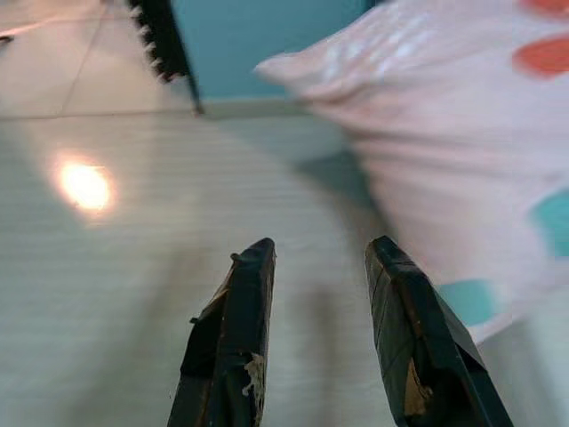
The surface at (20, 304) has a depth from the camera of 32.0 in.
The z-distance from the camera to the surface at (14, 154) is 37.6 in.
From where the picture was taken, the surface at (386, 69) is about 12.1 in away.
The depth of the surface at (200, 112) is 40.6 in.
In camera coordinates, the surface at (220, 183) has a depth of 35.1 in.
